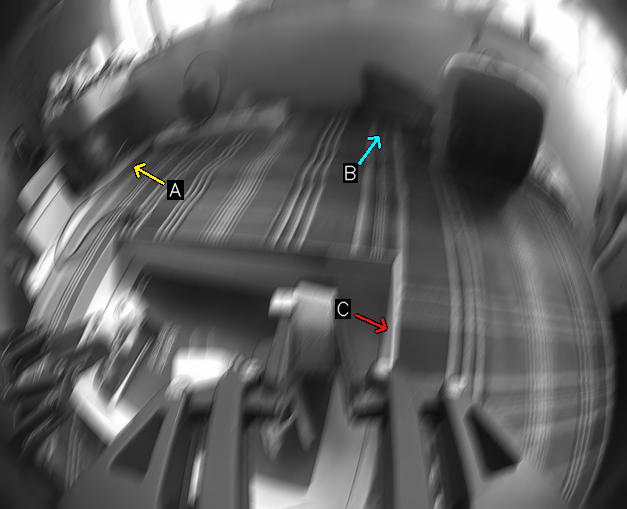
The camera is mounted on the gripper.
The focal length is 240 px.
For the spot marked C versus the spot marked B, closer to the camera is the spot marked C.
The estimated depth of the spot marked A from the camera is 0.349 metres.
